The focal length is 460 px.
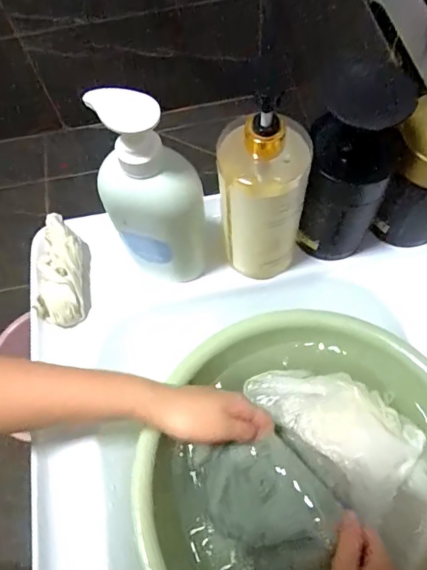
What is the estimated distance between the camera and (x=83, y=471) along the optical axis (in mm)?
426

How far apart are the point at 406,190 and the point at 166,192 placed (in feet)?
0.782

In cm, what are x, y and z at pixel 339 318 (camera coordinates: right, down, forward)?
(12.9, 3.4, 46.1)

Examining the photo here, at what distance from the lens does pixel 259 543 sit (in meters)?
0.414

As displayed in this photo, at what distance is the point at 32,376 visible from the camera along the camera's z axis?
0.344 m

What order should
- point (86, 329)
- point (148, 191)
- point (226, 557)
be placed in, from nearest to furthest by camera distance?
point (148, 191) < point (226, 557) < point (86, 329)

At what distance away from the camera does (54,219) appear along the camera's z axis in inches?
20.06

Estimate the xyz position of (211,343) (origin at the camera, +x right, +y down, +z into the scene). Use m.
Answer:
(-0.002, 0.060, 0.468)

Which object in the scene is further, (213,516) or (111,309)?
(111,309)

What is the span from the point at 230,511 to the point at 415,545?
6.51 inches

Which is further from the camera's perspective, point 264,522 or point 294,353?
point 294,353

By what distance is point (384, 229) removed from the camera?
47.4 cm

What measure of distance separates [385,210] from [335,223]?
52 millimetres

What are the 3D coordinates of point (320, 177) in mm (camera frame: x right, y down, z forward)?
(100, -101, 422)

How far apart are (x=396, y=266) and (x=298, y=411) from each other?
18.8 cm

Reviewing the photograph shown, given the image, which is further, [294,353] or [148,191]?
[294,353]

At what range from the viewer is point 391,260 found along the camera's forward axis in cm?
49.4

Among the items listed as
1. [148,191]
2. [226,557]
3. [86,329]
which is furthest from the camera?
[86,329]

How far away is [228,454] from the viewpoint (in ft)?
1.357

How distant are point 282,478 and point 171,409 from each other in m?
0.117

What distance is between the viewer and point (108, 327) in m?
0.486

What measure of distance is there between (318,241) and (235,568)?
32.6cm

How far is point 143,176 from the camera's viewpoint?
1.174 feet
